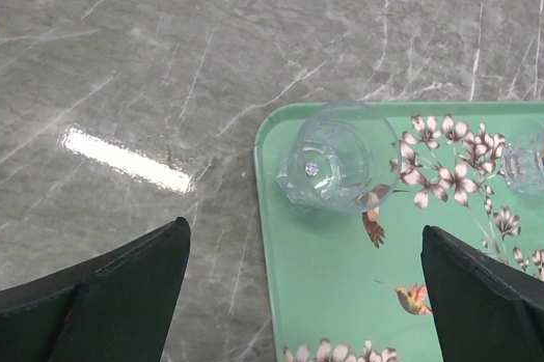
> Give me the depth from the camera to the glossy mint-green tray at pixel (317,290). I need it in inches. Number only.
14.5
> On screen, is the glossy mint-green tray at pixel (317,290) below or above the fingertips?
below
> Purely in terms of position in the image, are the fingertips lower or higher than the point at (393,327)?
higher
